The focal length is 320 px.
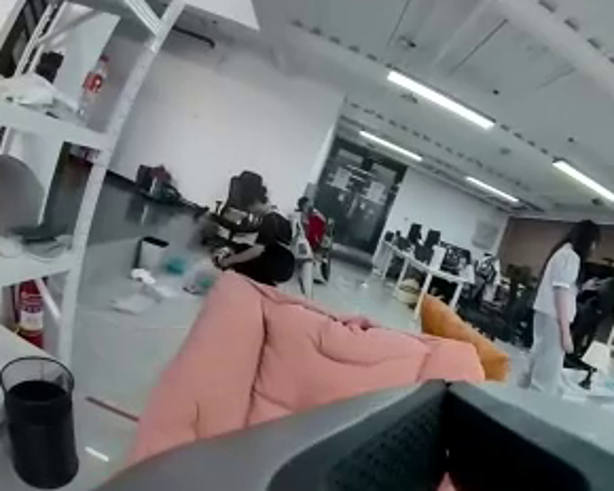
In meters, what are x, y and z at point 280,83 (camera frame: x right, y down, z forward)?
(-0.508, -2.345, 4.624)

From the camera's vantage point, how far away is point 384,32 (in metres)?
2.780

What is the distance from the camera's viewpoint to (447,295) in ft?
13.955

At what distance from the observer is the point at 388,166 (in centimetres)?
485.2

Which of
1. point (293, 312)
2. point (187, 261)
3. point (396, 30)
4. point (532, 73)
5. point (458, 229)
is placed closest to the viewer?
point (293, 312)

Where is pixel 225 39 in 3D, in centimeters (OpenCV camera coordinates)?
(-138.7, -292.0, 445.7)

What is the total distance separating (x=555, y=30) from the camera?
1395 millimetres

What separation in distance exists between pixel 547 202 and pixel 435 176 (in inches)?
73.41

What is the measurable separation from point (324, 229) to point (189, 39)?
342.5 centimetres

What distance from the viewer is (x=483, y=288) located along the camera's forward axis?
3.963 m

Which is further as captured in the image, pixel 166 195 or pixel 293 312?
pixel 166 195

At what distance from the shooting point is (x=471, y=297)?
4.038m

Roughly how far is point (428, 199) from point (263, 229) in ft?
9.156

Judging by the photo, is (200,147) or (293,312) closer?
(293,312)

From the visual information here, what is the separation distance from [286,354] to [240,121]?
15.044 ft

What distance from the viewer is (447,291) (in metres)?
4.259

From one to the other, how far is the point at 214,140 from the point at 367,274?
3004mm

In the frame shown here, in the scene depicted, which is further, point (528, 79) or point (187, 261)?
point (187, 261)

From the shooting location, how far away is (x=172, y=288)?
282.9 centimetres

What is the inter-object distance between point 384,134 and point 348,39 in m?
1.814

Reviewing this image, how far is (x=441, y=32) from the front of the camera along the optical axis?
7.594 feet

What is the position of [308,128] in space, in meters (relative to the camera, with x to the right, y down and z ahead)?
(-0.051, -1.734, 4.763)

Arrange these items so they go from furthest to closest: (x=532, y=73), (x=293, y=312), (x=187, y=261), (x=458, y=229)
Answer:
(x=458, y=229)
(x=187, y=261)
(x=532, y=73)
(x=293, y=312)
